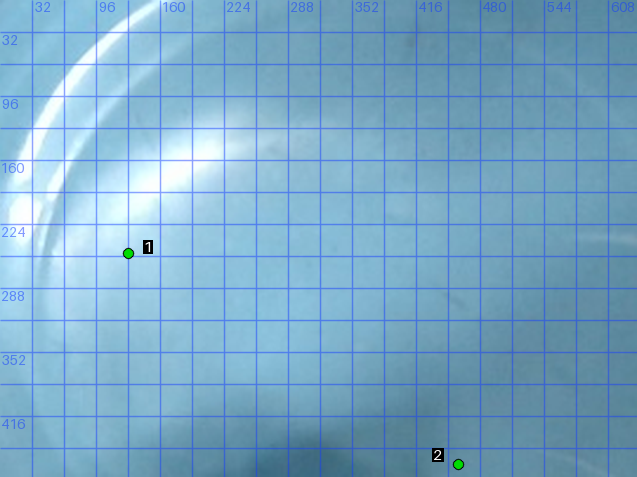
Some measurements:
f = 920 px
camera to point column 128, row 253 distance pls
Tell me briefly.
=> Point column 128, row 253 has a depth from the camera of 0.161 meters.
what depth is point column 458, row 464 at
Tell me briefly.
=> In this image, the depth of point column 458, row 464 is roughly 0.163 meters.
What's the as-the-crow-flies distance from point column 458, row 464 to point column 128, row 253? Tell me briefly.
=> Point column 128, row 253 lies at a distance from point column 458, row 464 of about 0.070 meters.
